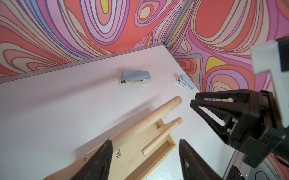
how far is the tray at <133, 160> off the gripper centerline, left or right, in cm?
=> 4 cm to the left
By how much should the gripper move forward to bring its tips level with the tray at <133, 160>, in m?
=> approx. 0.14 m
